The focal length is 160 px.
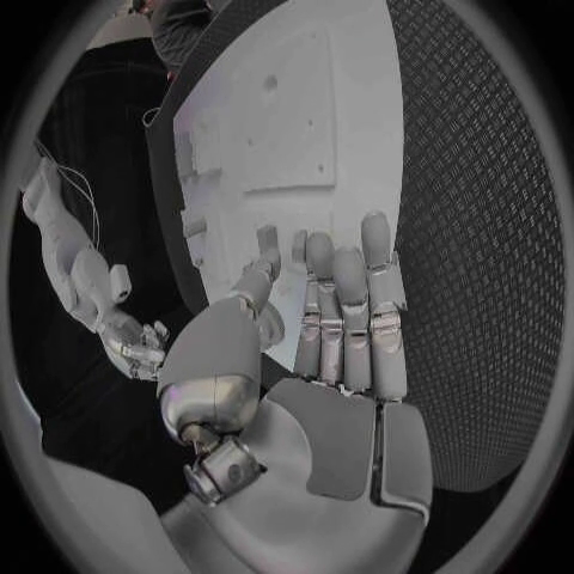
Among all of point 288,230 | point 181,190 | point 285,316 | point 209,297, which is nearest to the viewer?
point 288,230

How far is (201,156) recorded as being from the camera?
17.7cm

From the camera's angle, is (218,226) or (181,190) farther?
(181,190)

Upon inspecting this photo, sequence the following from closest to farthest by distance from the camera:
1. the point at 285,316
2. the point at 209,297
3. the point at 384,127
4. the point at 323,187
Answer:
the point at 384,127 → the point at 323,187 → the point at 285,316 → the point at 209,297

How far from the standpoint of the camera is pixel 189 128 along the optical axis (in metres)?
0.189

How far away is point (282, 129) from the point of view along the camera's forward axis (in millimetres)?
116

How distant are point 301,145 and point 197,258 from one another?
25.7cm

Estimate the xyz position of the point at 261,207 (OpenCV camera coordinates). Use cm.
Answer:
(-3.2, -7.0, 17.1)

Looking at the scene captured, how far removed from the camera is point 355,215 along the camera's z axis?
0.119 meters

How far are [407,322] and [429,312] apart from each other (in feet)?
0.074

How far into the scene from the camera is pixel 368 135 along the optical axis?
0.294ft

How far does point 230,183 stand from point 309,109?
12.7 centimetres

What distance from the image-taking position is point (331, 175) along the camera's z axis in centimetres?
11.1

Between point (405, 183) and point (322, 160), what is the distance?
0.213ft

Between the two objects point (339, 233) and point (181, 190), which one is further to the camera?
point (181, 190)

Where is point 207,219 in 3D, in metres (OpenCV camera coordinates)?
(-0.130, -0.084, 0.229)

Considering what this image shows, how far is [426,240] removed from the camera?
3.78 inches

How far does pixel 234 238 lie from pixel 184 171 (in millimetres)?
124

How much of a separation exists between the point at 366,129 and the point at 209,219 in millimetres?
226

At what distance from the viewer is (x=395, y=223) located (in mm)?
105

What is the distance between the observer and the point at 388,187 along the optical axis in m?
0.097

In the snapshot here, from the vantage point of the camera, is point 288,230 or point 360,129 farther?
point 288,230

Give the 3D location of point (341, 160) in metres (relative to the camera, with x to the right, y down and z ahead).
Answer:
(0.040, -0.078, 0.109)
